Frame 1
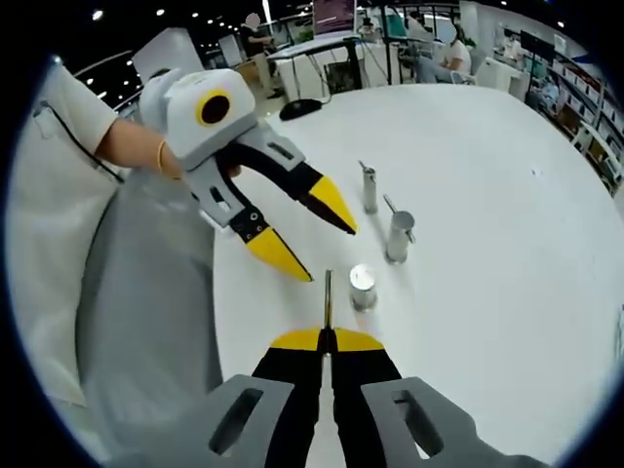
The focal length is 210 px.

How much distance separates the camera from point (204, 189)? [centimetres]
13.6 cm

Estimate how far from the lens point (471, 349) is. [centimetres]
13.9 cm

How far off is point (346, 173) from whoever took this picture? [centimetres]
29.5 cm

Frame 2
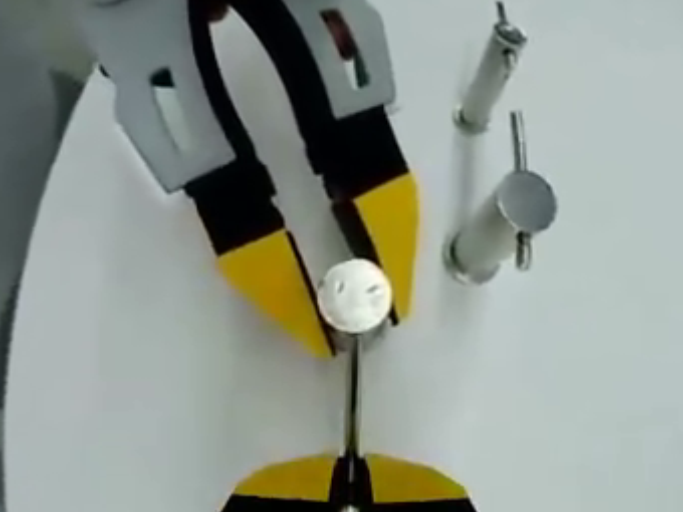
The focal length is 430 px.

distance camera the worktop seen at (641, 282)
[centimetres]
17.1 cm

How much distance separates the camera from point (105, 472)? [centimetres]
15.4 cm

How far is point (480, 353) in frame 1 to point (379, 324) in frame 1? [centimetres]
11.4 cm

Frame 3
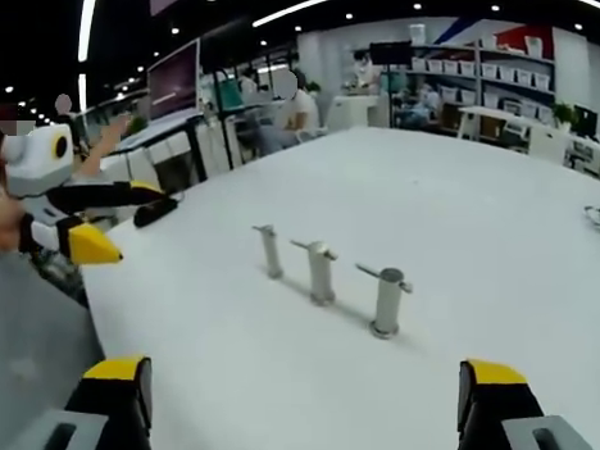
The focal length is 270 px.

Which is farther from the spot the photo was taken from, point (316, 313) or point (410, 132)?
Point (410, 132)

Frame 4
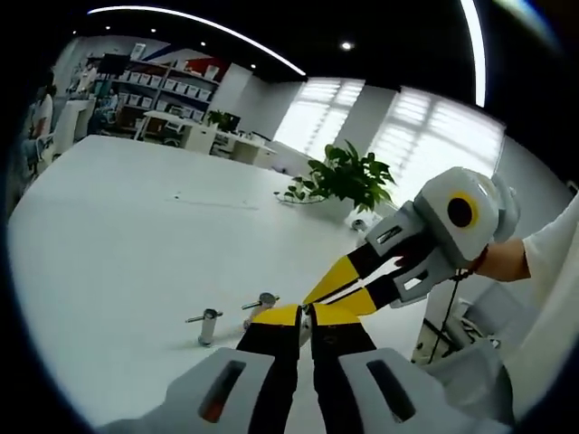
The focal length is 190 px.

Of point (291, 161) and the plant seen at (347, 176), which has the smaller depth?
The plant seen at (347, 176)

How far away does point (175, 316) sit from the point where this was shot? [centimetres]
17.1 cm

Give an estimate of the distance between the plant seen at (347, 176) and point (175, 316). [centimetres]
75.5 cm

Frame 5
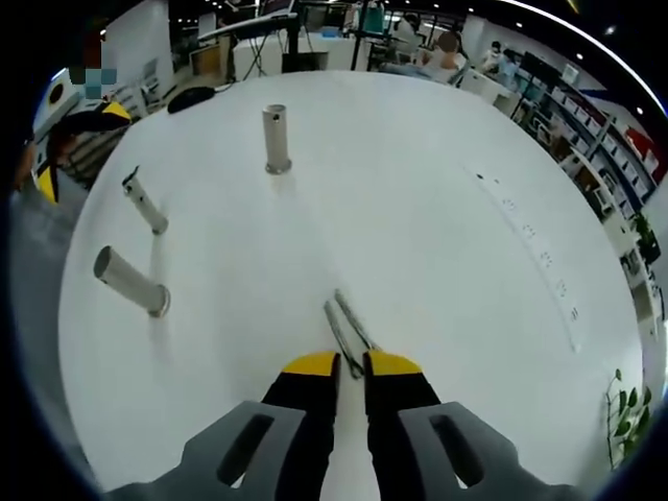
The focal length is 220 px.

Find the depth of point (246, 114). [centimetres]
26.2 cm

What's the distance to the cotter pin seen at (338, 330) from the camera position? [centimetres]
13.0 cm

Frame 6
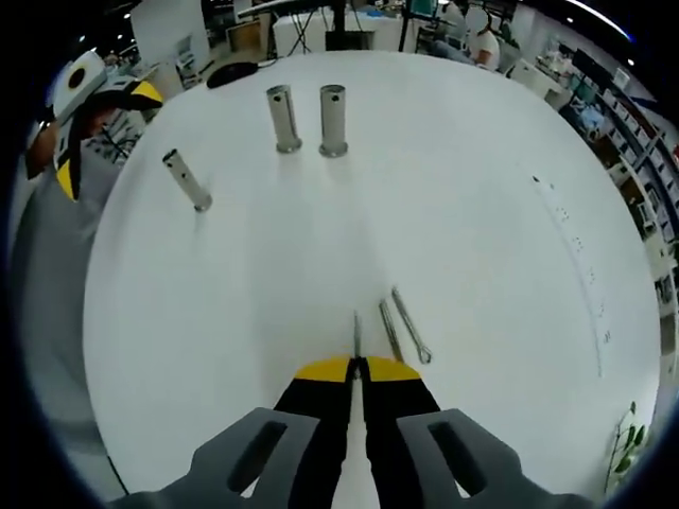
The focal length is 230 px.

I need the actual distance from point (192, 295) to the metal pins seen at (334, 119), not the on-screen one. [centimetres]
17.1 cm

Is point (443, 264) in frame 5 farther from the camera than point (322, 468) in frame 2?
Yes

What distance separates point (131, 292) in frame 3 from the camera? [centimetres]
30.8 cm

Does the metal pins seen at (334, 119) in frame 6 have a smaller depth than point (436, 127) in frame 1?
Yes

